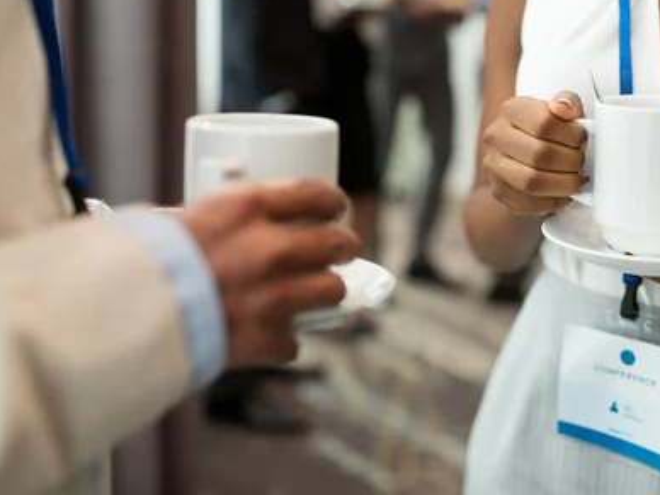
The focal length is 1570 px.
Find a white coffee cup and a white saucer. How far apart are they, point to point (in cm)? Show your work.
White coffee cup: pixel (652, 172), depth ≈ 97.8 cm
White saucer: pixel (601, 254), depth ≈ 95.7 cm
Difference in the image plane ≈ 6.0 cm
Depth difference = 97.8 - 95.7 = 2.1 cm
Distance = √(difference in the image plane² + depth difference²) = √(6.0² + 2.1²) = 6.4 cm
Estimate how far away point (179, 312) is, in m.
0.774
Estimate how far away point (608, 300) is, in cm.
115.6
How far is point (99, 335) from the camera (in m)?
0.758
